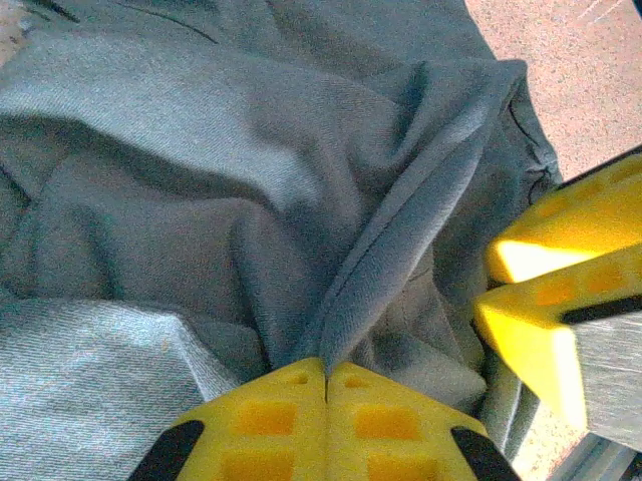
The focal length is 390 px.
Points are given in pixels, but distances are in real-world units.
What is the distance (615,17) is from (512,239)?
0.470 meters

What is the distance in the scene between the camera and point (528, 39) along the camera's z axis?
0.341 meters

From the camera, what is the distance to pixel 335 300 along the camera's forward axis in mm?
107

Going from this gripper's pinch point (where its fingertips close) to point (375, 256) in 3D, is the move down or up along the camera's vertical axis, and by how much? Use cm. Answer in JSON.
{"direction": "up", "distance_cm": 3.0}

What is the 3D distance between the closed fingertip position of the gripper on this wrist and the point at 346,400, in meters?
0.023

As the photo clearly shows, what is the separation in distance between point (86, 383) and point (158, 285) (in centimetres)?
3.1

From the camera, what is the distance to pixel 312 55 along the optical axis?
175mm

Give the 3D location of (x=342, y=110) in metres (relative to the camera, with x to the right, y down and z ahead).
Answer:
(0.008, -0.045, 0.136)

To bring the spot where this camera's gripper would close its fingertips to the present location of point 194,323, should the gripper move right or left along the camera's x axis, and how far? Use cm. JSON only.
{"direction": "left", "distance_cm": 3.7}

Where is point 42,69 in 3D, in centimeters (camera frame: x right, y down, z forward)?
(-7.9, -4.8, 10.9)

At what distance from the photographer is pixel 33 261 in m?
0.109

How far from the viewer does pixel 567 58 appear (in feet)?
1.195

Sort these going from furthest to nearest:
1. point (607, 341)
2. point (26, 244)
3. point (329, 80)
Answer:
point (329, 80)
point (26, 244)
point (607, 341)

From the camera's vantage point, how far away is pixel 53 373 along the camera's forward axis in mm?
96

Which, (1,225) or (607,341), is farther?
(1,225)

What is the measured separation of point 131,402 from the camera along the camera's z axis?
104 millimetres

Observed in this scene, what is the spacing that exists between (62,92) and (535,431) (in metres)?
0.281

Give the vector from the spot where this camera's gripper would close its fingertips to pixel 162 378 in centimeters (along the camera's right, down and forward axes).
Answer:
(-4.5, 0.4, 1.3)

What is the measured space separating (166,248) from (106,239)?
16 mm

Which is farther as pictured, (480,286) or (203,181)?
(480,286)

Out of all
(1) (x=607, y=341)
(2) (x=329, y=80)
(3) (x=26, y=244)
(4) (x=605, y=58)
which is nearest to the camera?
(1) (x=607, y=341)

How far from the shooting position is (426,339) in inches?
4.85

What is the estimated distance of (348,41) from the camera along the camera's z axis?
18.2 cm

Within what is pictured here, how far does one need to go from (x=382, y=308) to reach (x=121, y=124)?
0.305ft

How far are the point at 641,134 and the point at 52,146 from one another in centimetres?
49.5

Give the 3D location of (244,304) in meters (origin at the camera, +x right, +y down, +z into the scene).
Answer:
(-0.025, 0.021, 0.125)
